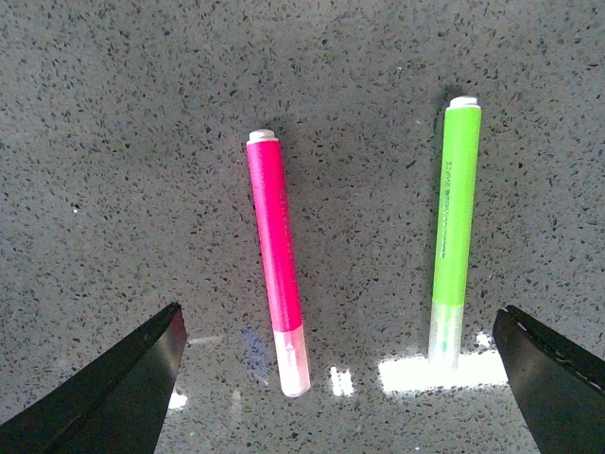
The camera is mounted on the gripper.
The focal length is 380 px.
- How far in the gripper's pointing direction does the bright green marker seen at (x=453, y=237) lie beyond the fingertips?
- About 7.4 centimetres.
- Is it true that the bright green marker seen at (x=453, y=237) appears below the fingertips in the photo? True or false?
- False.
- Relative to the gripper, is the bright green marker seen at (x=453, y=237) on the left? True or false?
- False.
